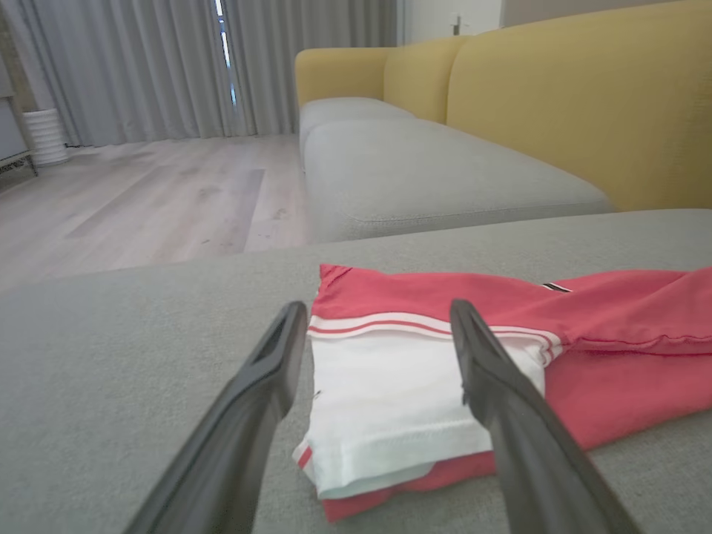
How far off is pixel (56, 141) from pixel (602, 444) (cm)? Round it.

342 cm

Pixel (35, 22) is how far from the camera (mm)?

2829 mm

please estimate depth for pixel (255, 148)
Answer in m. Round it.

2.85 m

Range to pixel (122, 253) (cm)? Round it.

129 cm

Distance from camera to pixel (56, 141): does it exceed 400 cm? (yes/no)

no

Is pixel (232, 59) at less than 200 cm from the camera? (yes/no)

no

